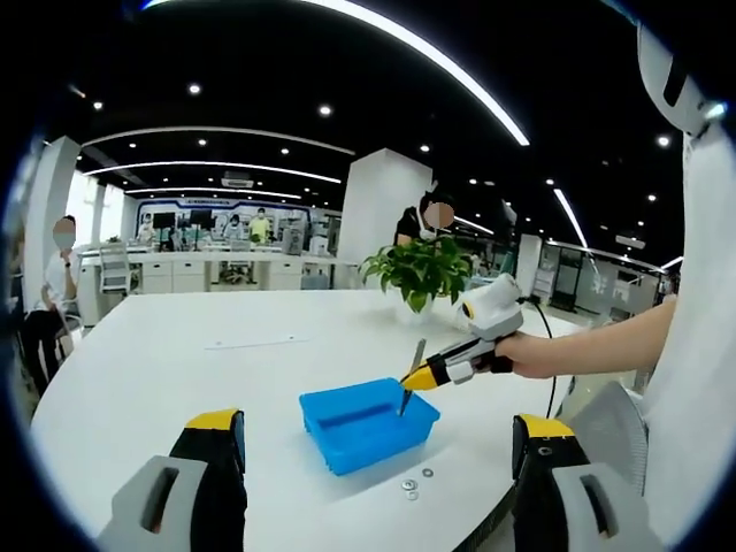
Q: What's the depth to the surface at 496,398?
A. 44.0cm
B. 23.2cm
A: A
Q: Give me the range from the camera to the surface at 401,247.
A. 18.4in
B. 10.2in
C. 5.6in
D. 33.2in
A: D
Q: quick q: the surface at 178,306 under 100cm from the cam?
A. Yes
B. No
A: A
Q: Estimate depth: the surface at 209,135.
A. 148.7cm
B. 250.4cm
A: B
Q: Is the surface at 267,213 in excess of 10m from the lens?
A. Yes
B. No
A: B
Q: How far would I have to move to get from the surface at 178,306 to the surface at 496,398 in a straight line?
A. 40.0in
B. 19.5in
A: A
